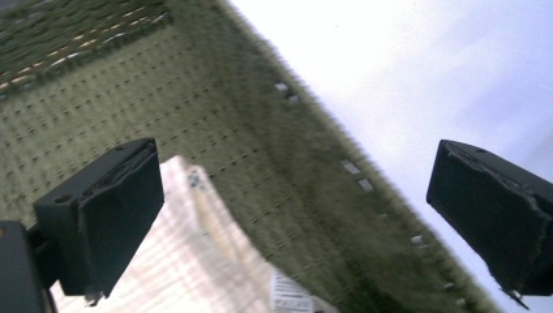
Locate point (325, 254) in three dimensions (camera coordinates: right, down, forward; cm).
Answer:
(3.6, 7.2, 20.7)

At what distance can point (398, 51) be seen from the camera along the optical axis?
0.928 ft

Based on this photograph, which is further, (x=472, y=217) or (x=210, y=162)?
(x=210, y=162)

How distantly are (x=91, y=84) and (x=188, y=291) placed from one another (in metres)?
0.216

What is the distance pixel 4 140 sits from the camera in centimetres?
24.8

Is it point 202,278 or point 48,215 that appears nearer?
point 48,215

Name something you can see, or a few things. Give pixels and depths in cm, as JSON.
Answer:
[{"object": "white cloth", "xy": [196, 260], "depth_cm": 18.5}]

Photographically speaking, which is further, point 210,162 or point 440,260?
point 210,162

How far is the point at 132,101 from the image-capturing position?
261mm

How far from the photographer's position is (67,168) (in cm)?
23.7

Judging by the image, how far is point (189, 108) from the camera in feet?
0.843

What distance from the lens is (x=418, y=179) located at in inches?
9.15

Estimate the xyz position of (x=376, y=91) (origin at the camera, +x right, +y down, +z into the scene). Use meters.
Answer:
(0.093, -0.061, 0.265)

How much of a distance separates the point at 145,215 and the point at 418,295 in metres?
0.128

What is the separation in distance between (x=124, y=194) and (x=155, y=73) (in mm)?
233

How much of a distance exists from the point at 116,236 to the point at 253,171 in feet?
0.539

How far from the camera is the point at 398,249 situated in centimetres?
12.7

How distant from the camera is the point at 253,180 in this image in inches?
9.03
